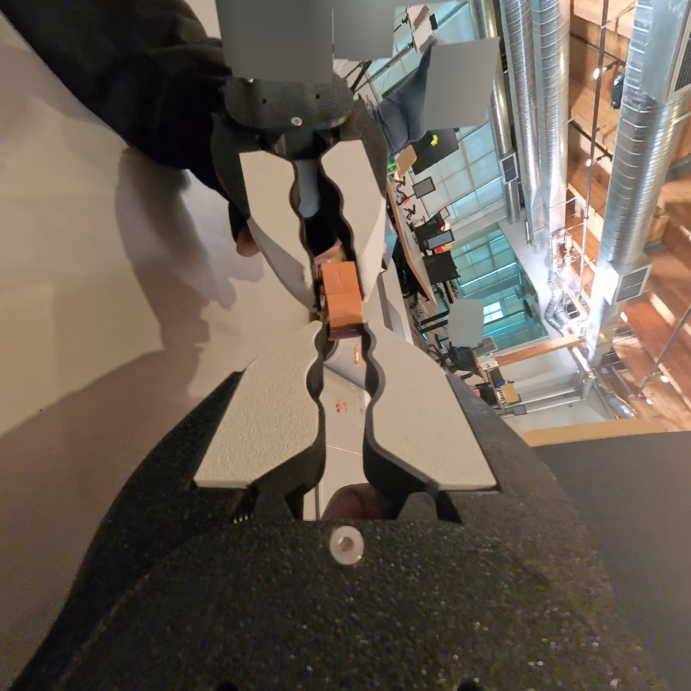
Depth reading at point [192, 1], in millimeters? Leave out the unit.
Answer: 397
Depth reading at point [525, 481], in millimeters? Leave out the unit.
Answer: 64
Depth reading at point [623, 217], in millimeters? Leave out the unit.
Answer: 2989
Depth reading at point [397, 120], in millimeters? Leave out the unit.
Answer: 1771
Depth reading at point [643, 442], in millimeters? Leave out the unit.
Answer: 469
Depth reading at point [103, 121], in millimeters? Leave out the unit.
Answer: 209
